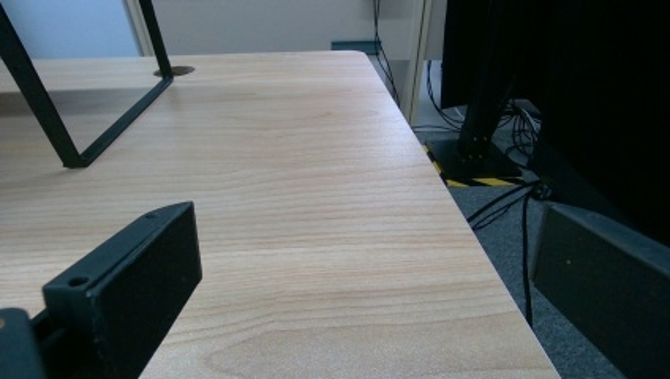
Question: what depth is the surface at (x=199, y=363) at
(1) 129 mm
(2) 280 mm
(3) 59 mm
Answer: 1

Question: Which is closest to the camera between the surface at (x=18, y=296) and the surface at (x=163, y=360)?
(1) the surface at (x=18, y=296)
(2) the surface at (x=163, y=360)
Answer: 2

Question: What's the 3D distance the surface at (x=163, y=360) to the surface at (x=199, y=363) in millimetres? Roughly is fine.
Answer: 14 mm

